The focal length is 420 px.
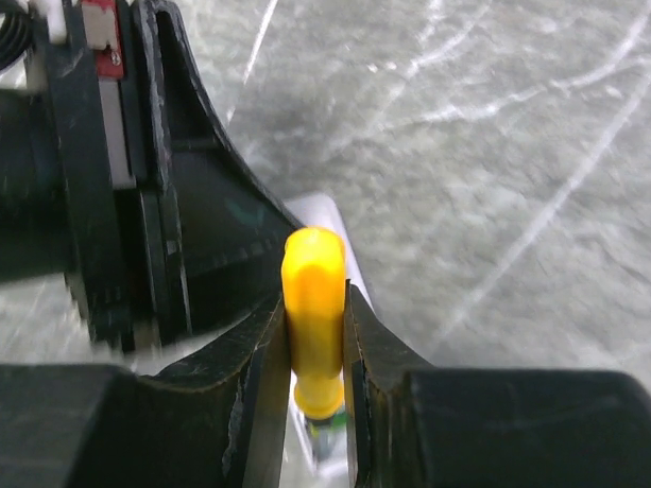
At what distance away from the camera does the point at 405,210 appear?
0.22m

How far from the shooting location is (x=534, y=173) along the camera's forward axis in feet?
0.72

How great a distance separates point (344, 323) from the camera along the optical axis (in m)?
0.12

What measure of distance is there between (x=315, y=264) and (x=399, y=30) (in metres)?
0.18

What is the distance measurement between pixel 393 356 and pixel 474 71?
0.661 feet

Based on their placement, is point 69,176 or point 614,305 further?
point 614,305

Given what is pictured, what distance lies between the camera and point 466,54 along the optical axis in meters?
0.23

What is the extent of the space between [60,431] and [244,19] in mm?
261

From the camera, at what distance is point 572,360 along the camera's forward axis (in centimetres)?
20.8

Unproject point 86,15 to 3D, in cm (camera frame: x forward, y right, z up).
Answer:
(10.1, -5.8, 5.6)

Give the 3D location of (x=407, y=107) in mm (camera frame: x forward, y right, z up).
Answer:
(231, 46, 76)

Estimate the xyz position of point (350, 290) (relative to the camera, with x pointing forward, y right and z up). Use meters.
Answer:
(0.137, 0.008, -0.015)

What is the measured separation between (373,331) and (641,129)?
0.22m

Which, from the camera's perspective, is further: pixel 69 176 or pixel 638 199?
pixel 638 199

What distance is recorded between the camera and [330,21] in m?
0.24

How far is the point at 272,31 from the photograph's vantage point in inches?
9.57

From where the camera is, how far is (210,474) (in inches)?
2.44

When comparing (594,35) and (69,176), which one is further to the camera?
(594,35)

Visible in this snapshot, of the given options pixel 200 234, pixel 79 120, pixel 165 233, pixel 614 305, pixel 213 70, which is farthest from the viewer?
pixel 213 70

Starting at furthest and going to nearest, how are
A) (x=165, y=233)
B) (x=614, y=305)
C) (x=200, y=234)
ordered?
(x=614, y=305) → (x=200, y=234) → (x=165, y=233)

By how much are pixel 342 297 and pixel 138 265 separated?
0.201 feet

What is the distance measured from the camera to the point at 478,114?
0.23 m

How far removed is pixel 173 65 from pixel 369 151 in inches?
5.08
